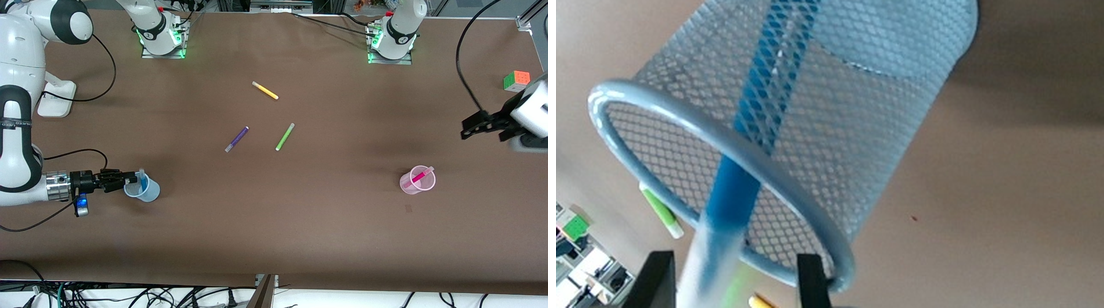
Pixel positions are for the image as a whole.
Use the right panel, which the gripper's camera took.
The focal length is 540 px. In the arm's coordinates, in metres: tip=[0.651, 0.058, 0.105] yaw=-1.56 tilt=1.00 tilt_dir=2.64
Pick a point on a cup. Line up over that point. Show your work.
Cup: at (882, 74)
Spot straight below the gripper: (743, 278)
Gap right in the image ≈ 0.009 m
Gap up in the image ≈ 0.055 m
Image right, in the arm's axes = (cos(yaw), sin(yaw)) = (cos(-1.56), sin(-1.56)) = (0.011, -1.000)
Image up, in the arm's axes = (-sin(yaw), cos(yaw)) = (1.000, 0.011)
Move = gap right × image right + gap up × image up = 0.009 × (0.011, -1.000) + 0.055 × (1.000, 0.011) = (0.055, -0.008) m
New position = tip + move = (0.651, 0.058) + (0.055, -0.008) = (0.706, 0.050) m
Distance to move = √(0.055² + (-0.008)²) = 0.056 m
Lined up to begin with (within 0.02 m)? 0.056 ≥ 0.02, so no
